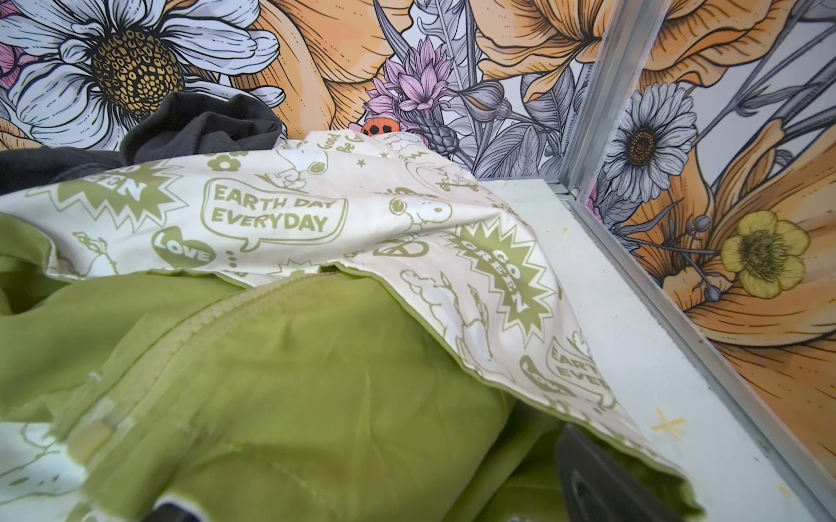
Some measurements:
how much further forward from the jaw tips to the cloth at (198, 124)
roughly 206 mm
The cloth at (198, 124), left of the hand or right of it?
left
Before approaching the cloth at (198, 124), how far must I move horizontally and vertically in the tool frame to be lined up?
left: 169 mm, up: 84 mm
